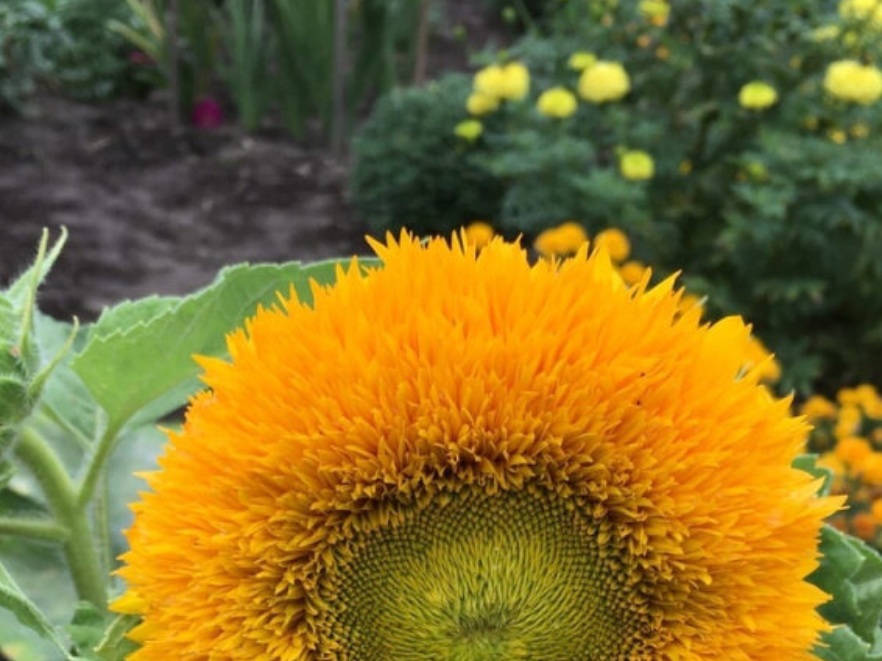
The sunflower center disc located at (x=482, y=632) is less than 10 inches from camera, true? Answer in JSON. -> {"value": false}
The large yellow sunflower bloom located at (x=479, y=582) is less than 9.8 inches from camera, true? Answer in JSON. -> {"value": false}
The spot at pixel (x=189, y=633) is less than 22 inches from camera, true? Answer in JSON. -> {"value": true}
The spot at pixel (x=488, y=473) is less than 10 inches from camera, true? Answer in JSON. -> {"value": false}
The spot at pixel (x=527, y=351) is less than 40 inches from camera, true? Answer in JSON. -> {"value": true}
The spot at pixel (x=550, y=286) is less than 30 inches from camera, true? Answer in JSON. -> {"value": true}
